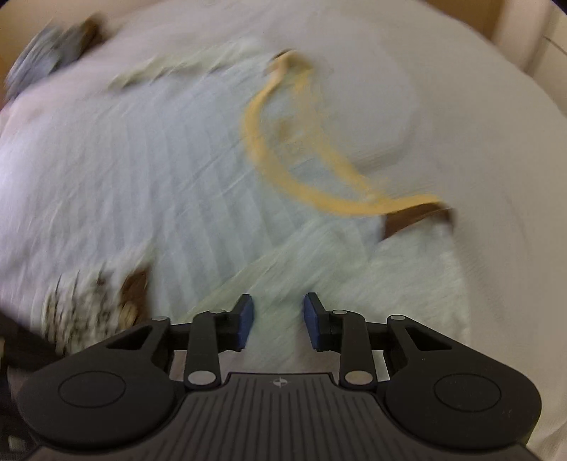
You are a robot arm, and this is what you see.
Compared with pixel <86, 82>, is pixel <368, 104> farther from the camera?
Answer: nope
What's the distance from my viewpoint to pixel <406, 123> (millimetres)? Roughly is fine. Write numbers in words.
Answer: two hundred six millimetres
Which has more distance from the camera: pixel <214, 378> or pixel <240, 169>?
Answer: pixel <240, 169>
